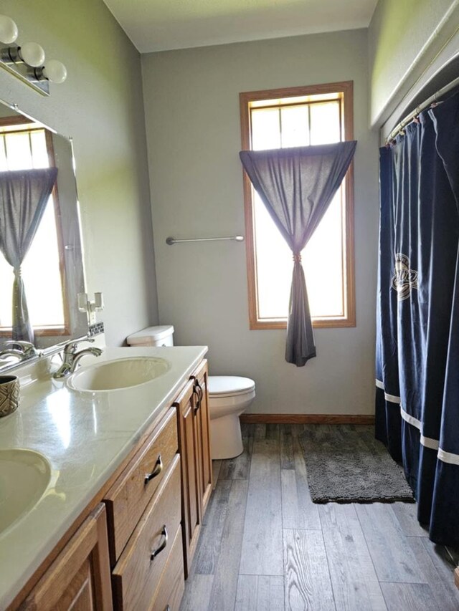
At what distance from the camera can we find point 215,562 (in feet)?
5.04

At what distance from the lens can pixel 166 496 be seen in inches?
44.8

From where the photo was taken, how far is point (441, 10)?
1.31 meters

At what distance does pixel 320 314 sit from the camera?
2.73m

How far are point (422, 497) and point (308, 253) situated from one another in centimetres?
166

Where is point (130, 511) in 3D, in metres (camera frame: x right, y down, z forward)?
(-0.24, 0.50, 0.88)

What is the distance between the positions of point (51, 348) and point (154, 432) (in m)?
0.68

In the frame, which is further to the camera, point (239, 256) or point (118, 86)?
point (239, 256)

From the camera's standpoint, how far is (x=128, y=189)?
2346 mm

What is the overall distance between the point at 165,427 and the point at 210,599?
0.76 meters

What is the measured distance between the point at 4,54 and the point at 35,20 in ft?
1.14

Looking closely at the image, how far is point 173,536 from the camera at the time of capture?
1.20m

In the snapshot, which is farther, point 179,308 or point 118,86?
point 179,308

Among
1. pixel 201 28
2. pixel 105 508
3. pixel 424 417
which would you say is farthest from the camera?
pixel 201 28

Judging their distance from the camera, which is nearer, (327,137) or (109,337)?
(109,337)

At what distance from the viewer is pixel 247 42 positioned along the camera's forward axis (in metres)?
2.53

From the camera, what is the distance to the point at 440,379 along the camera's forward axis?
5.12ft

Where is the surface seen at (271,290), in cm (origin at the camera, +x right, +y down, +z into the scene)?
(32, -12, 278)

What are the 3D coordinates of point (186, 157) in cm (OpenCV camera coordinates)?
(-32, -109, 268)

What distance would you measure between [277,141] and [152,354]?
1.86 meters

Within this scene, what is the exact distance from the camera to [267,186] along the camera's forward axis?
257 centimetres

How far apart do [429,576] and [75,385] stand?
1.56 metres

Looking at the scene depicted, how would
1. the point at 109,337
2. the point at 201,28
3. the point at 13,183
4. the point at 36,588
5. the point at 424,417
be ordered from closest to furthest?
the point at 36,588 < the point at 13,183 < the point at 424,417 < the point at 109,337 < the point at 201,28
